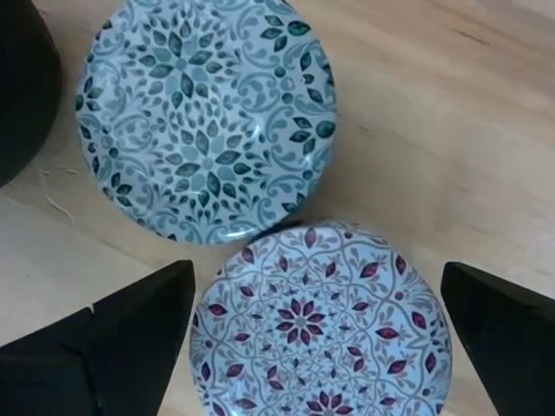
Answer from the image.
<question>Of point (449,372) and point (518,138), which sits deeper in the scene?</question>
<answer>Point (518,138).</answer>
<question>What's the distance from my viewpoint to point (177,160)? Roughly is fine.</question>
<answer>9cm.</answer>
<question>From the camera's point of view, is point (302,141) or point (355,52) farther away?</question>
<answer>Point (355,52).</answer>
<question>Check whether the distance from the camera to point (335,229) exceeds 20cm. True or false?</question>
<answer>False.</answer>
